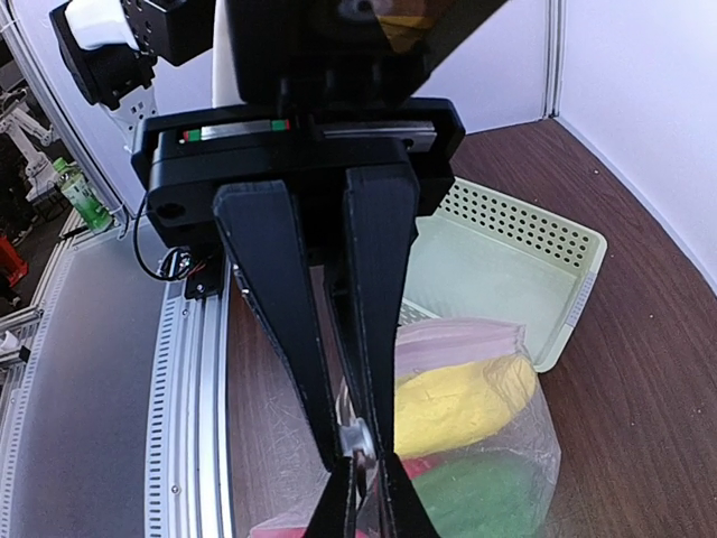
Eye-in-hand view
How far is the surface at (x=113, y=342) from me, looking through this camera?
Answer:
It's about 543 mm away.
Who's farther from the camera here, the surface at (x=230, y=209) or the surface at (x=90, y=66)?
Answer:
The surface at (x=90, y=66) is further.
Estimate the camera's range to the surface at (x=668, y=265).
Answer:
I'd say 440 mm.
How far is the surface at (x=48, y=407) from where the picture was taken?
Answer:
About 475 mm from the camera.
